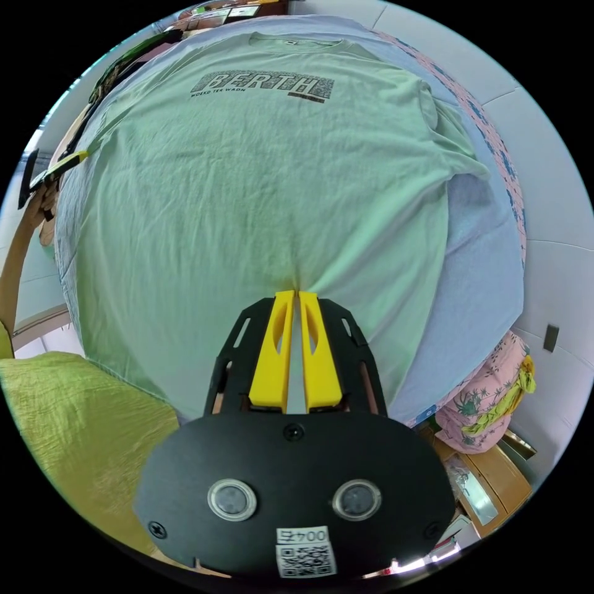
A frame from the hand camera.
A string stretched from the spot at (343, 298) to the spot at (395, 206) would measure 130 mm.
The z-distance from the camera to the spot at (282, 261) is 180 mm.
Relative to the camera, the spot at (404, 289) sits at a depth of 192 mm.
